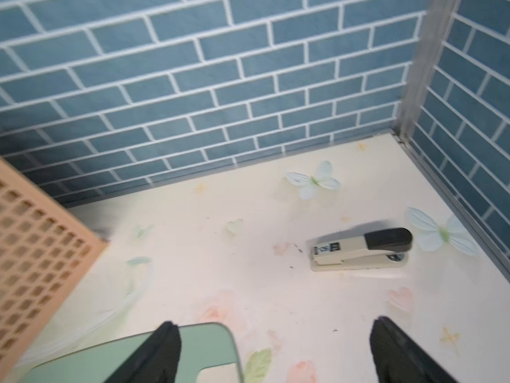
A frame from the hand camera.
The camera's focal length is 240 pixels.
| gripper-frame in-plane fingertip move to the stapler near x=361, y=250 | Right by 13.6 cm / down by 14.5 cm. |
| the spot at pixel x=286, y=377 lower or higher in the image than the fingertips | Lower. |
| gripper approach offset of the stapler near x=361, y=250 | 21.8 cm. |
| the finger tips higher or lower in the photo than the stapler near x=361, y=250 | Lower. |
